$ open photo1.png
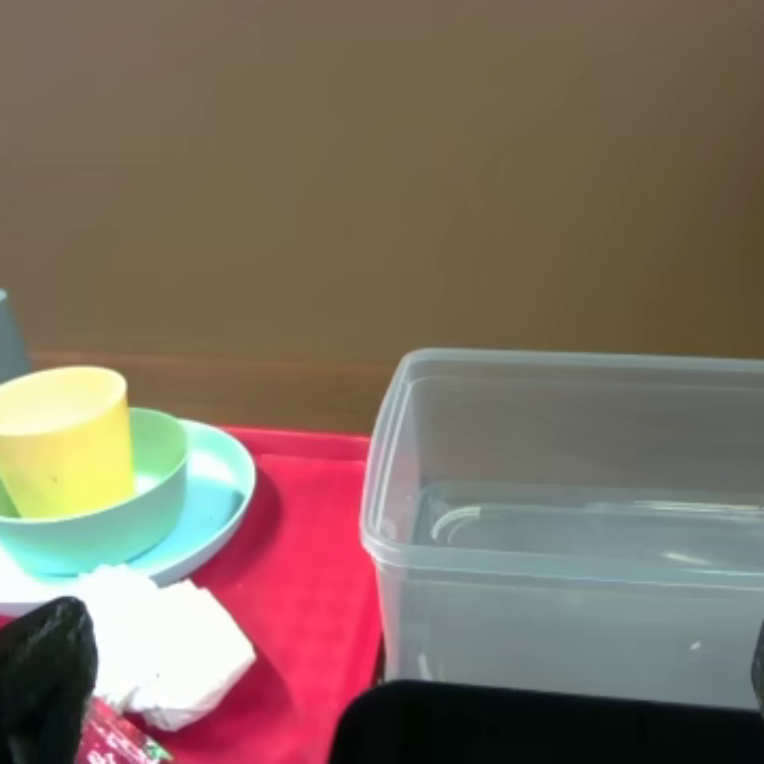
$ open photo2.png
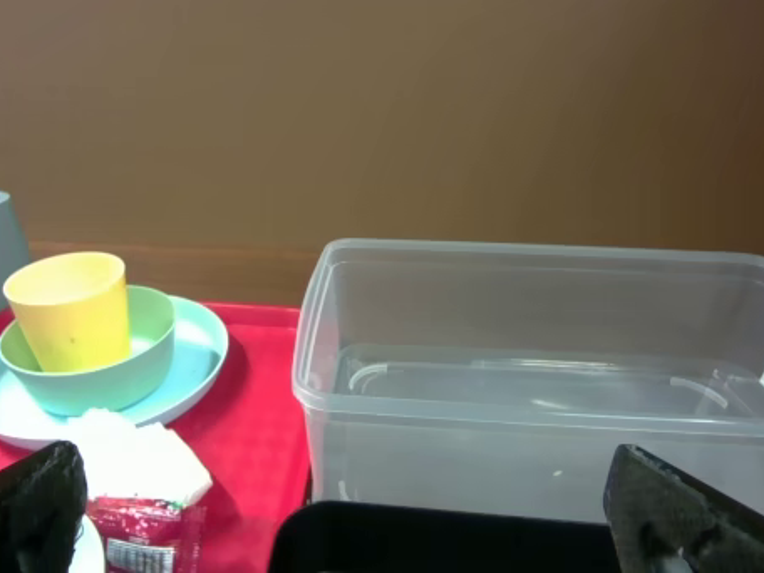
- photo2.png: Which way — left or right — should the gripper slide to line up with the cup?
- left
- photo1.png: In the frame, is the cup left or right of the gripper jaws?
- left
